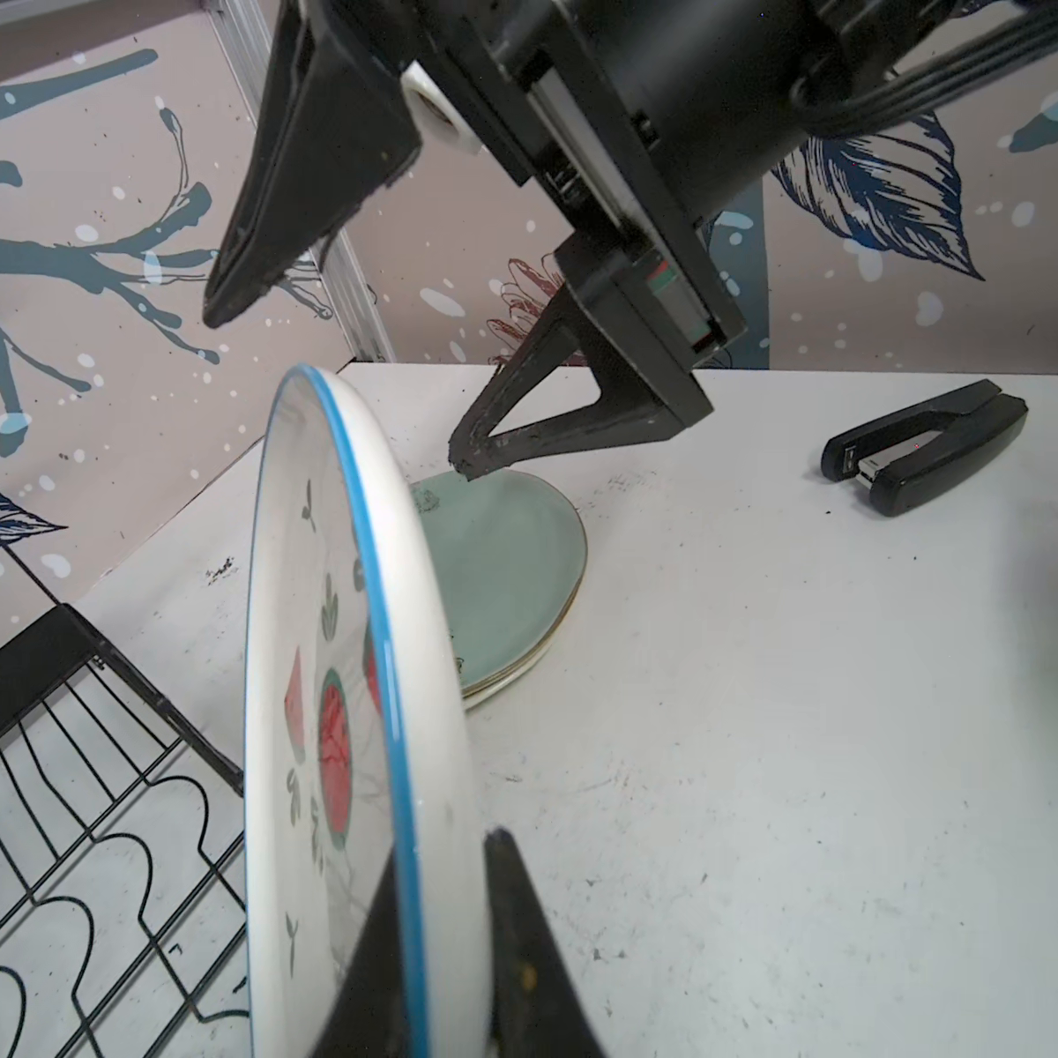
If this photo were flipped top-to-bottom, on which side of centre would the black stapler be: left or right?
Right.
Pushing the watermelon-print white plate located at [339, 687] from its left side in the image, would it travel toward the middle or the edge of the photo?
The middle.
